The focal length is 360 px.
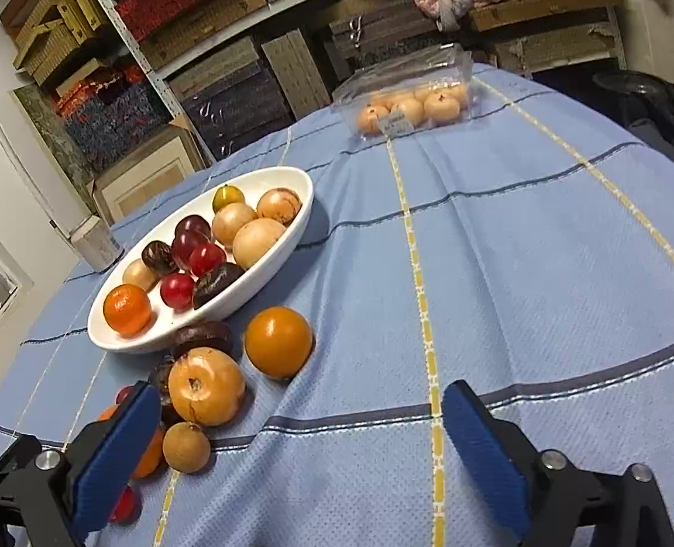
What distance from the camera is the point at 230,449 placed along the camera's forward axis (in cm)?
17.5

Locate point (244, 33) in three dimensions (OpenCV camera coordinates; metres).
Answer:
(-0.330, -0.936, 1.129)

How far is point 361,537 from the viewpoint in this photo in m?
0.117

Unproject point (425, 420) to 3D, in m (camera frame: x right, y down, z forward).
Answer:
(0.041, 0.065, 0.149)

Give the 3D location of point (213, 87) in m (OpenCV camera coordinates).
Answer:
(-0.468, -0.746, 1.228)

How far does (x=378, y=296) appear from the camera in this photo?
220 mm

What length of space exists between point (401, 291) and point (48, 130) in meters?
1.877

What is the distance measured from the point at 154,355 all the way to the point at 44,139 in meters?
1.697

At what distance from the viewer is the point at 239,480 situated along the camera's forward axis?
0.485 feet

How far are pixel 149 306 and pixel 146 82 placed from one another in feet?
4.675

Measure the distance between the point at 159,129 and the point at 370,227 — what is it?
135.5 cm

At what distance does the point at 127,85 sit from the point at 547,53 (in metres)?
1.803

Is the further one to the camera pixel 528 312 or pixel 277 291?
pixel 277 291

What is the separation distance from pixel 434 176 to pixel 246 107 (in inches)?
48.19

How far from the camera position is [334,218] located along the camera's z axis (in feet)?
1.024

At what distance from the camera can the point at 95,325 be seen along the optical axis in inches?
11.02

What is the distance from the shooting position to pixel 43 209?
1.192 metres

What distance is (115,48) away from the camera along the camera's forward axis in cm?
132.9

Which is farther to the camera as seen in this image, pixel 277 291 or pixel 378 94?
pixel 378 94

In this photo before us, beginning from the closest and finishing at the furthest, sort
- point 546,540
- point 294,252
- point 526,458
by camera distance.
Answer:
point 546,540 < point 526,458 < point 294,252

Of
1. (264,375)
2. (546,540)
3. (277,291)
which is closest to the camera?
(546,540)

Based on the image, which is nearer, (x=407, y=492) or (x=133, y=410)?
(x=133, y=410)

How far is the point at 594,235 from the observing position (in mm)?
177
